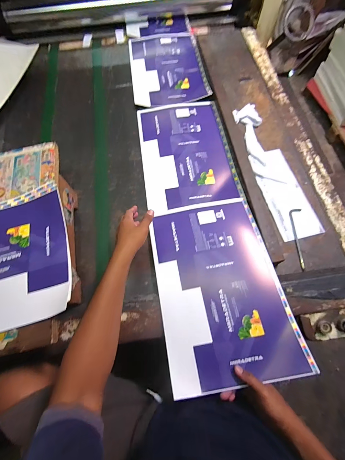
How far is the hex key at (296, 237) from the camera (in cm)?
60.8
